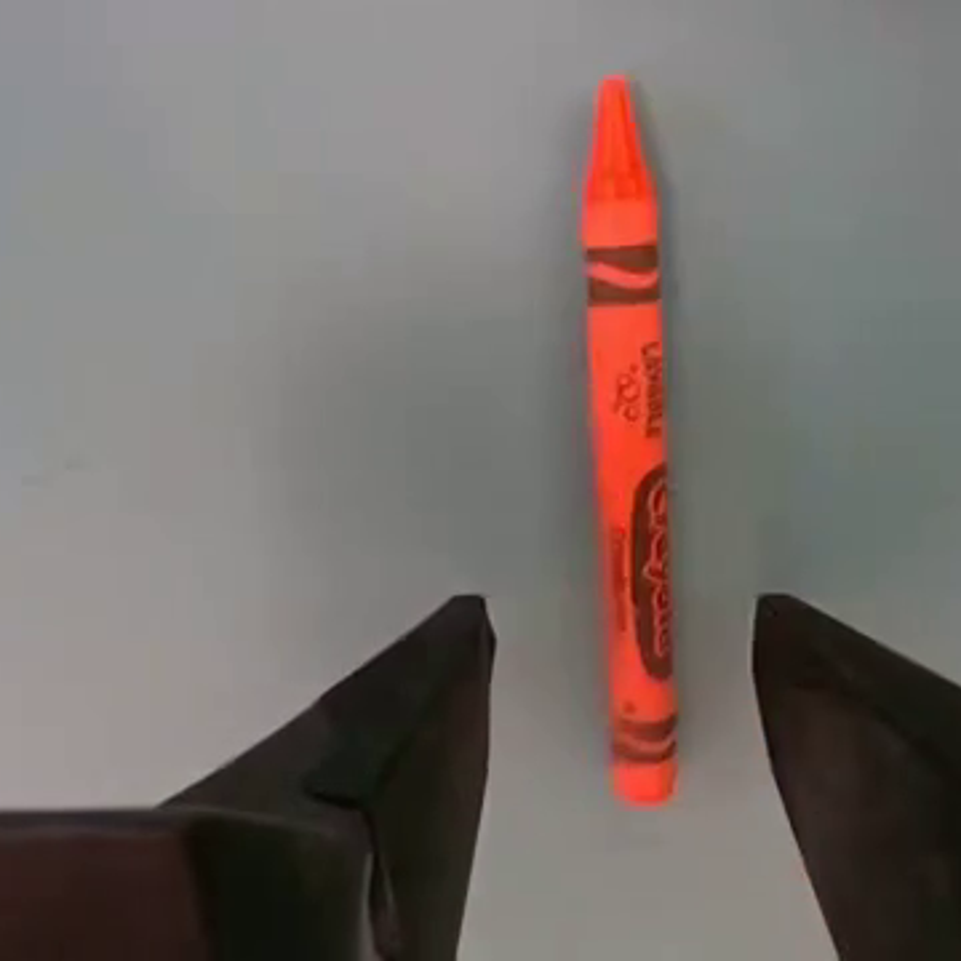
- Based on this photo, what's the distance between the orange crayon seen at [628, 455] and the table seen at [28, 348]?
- ~7.9 centimetres
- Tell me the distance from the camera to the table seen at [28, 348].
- Maybe 11.2 centimetres.
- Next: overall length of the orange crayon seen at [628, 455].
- Around 9.0 centimetres, longest side.
